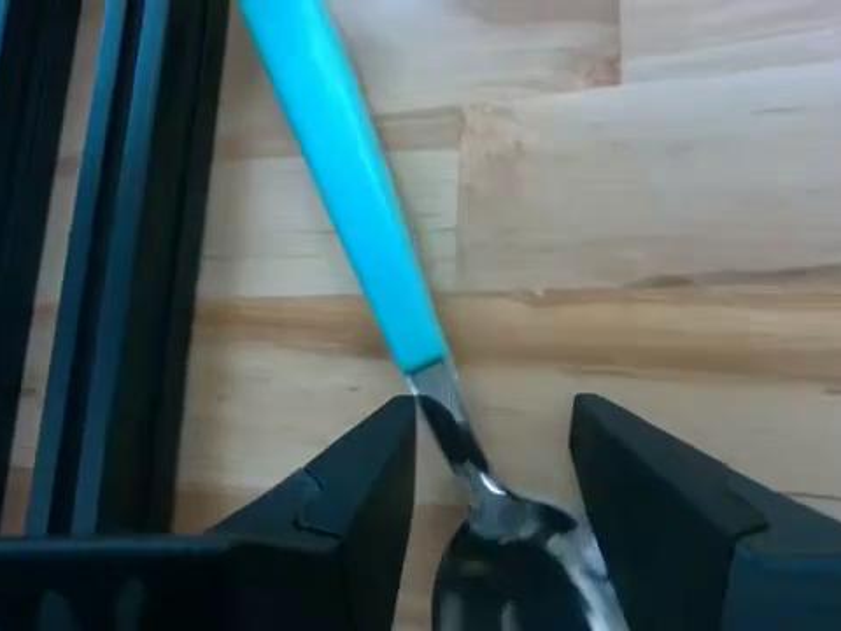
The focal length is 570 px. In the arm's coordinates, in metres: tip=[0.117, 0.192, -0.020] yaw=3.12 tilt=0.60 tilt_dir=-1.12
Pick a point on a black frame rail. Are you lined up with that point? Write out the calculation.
Black frame rail: pixel (114, 263)
Where the gripper would land if it went straight down: (498, 419)
Error right in the picture ≈ -0.074 m
Error up in the picture ≈ 0.031 m
Picture right, in the arm's axes = (cos(yaw), sin(yaw)) = (cos(3.12), sin(3.12)) = (-1.000, 0.022)
Picture up, in the arm's axes = (-sin(yaw), cos(yaw)) = (-0.022, -1.000)
Move = error right · picture right + error up · picture up = -0.074 · (-1.000, 0.022) + 0.031 · (-0.022, -1.000) = (0.073, -0.033) m
Goal = tip + move = (0.117, 0.192) + (0.073, -0.033) = (0.190, 0.159) m
Distance to move = √(0.073² + (-0.033)²) = 0.080 m
Lined up (within 0.02 m)? 0.080 ≥ 0.02, so no
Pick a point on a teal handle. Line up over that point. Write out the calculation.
Teal handle: pixel (347, 193)
Where the gripper would land if it went straight down: (498, 419)
Error right in the picture ≈ -0.021 m
Error up in the picture ≈ 0.039 m
Picture right, in the arm's axes = (cos(yaw), sin(yaw)) = (cos(3.12), sin(3.12)) = (-1.000, 0.022)
Picture up, in the arm's axes = (-sin(yaw), cos(yaw)) = (-0.022, -1.000)
Move = error right · picture right + error up · picture up = -0.021 · (-1.000, 0.022) + 0.039 · (-0.022, -1.000) = (0.020, -0.039) m
Goal = tip + move = (0.117, 0.192) + (0.020, -0.039) = (0.137, 0.153) m
Distance to move = √(0.020² + (-0.039)²) = 0.044 m
Lined up before the move (within 0.02 m)? 0.044 ≥ 0.02, so no
